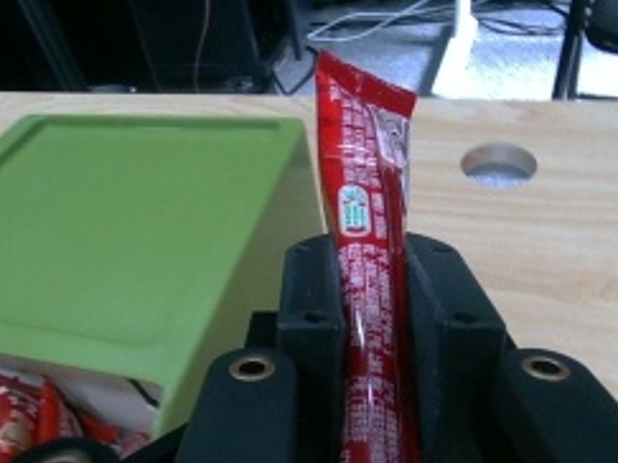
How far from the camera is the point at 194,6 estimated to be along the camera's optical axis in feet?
5.056

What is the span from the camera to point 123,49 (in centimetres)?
170.3

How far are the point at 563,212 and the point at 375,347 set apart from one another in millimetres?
292

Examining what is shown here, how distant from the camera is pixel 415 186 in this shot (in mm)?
379

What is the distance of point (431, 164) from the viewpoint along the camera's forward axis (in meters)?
0.394

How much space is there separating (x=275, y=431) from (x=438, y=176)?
1.122 feet

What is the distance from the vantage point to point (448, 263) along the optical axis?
93mm

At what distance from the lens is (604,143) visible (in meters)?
0.382

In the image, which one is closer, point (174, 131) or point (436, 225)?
point (174, 131)

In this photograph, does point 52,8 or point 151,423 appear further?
point 52,8

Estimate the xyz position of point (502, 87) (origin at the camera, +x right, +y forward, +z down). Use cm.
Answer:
(51.8, 149.6, -38.4)

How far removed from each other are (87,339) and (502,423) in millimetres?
119

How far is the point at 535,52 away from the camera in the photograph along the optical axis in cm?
161.1

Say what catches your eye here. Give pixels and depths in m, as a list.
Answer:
- long red sachet (367, 232): 0.105 m
- green lid (72, 227): 0.193 m

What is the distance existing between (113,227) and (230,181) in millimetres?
43

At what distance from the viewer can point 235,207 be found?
0.602 ft

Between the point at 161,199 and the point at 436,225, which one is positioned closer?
the point at 161,199

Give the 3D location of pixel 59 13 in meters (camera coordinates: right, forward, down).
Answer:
(-0.754, 1.702, -0.657)
